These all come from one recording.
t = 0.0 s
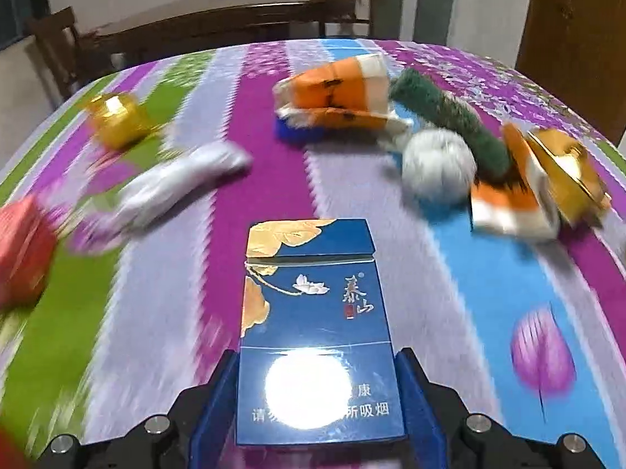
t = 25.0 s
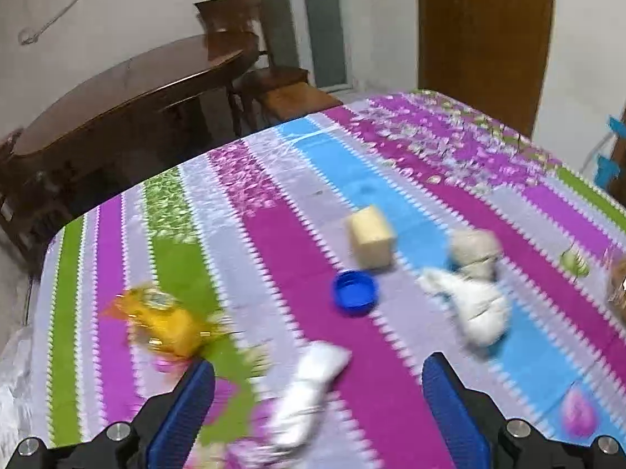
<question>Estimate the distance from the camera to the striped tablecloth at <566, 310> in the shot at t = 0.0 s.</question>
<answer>142 millimetres.</answer>
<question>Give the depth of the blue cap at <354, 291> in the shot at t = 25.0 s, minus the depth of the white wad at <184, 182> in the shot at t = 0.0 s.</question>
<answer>110 millimetres.</answer>
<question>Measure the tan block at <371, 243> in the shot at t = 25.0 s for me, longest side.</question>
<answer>59 millimetres.</answer>
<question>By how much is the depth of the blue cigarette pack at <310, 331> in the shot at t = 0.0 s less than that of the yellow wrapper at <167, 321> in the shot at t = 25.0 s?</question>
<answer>136 millimetres.</answer>
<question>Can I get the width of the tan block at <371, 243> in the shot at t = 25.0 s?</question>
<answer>40 millimetres.</answer>
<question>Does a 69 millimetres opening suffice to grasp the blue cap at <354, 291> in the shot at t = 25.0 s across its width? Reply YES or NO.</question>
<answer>YES.</answer>
